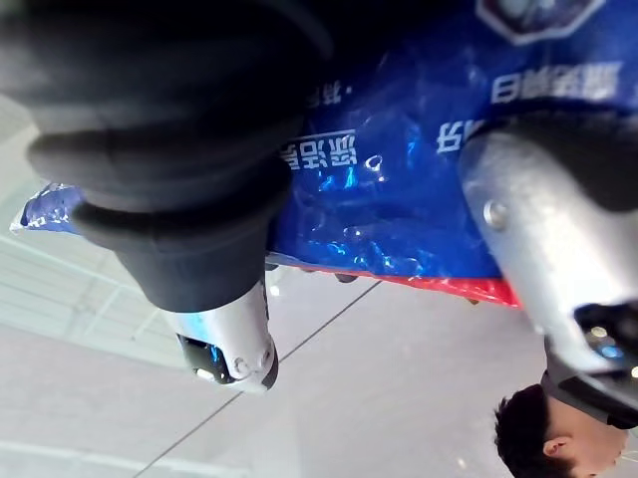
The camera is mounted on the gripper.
The estimated depth of the spot at pixel [629, 385] from the camera is 0.051 meters.
The camera sees the blue tube at [399, 190] at a depth of 0.064 meters.
Relative to the camera, the spot at pixel [139, 159] sits at a depth of 0.055 meters.
As the crow flies, the blue tube at [399, 190] to the spot at pixel [263, 139] is 0.030 meters.
Measured in 3D, the distance from the spot at pixel [199, 239] to the spot at pixel [344, 256] is 0.036 meters.
The estimated depth of the spot at pixel [341, 142] from the camera is 0.064 meters.
Looking at the spot at pixel [107, 154] and the spot at pixel [344, 256], the one further back is the spot at pixel [344, 256].
The direct distance between the spot at pixel [629, 385] and the spot at pixel [107, 154] works out to 0.101 meters.
